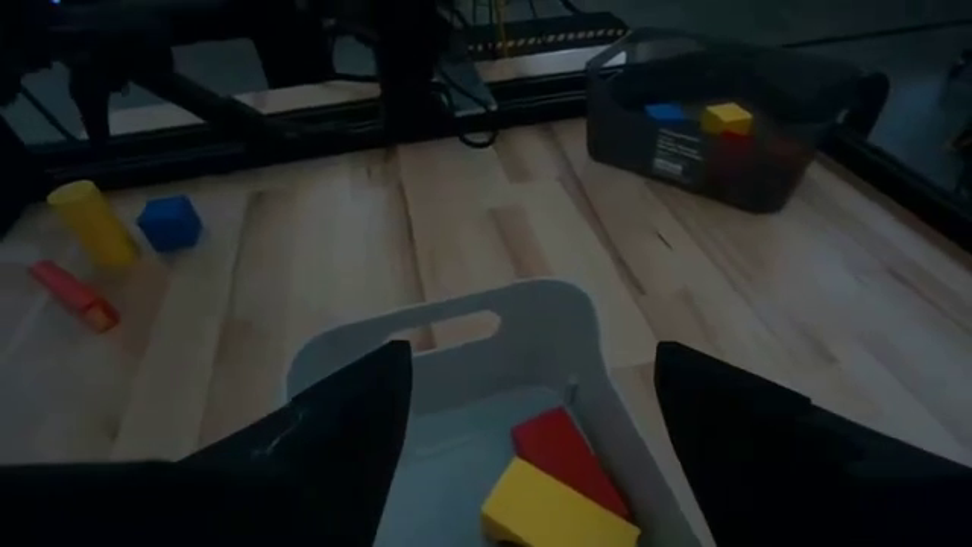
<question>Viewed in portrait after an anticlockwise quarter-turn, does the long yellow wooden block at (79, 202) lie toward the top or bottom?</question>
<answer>Bottom.</answer>
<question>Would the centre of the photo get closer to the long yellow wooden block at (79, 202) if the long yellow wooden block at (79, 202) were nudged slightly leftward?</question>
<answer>No.</answer>
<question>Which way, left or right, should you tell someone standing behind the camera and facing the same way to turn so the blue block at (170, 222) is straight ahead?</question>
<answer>Left.</answer>
